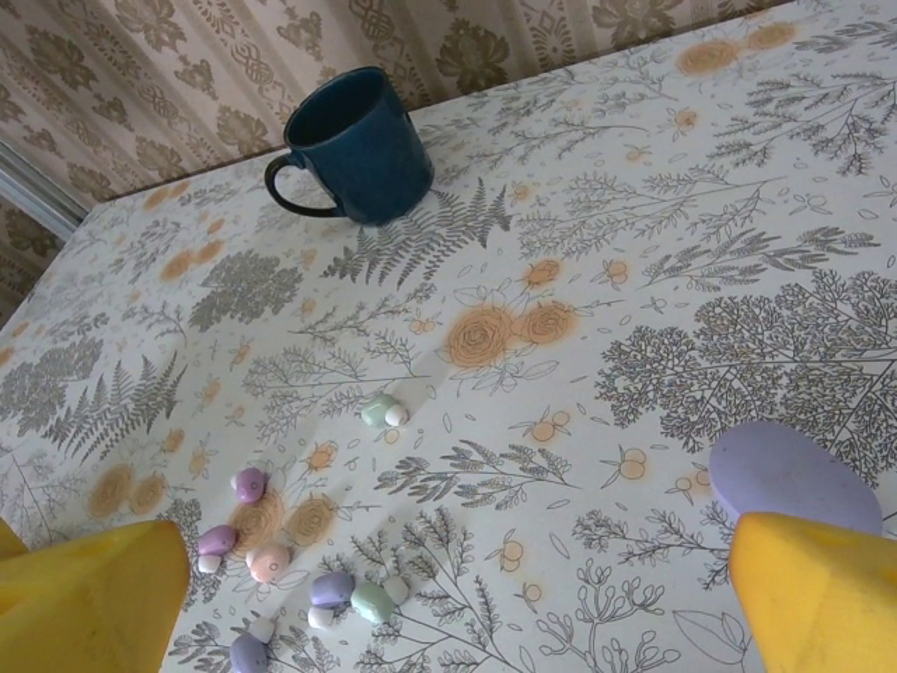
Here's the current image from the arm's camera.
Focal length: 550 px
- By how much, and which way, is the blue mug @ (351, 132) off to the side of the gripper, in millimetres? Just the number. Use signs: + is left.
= 67
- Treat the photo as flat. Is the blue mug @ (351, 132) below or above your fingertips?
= above
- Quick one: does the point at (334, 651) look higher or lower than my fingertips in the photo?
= lower
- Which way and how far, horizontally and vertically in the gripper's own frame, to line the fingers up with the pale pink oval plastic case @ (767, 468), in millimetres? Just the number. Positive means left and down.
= (-118, 59)
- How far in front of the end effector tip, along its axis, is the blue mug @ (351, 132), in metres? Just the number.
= 0.323
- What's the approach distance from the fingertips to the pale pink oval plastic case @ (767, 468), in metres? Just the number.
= 0.093
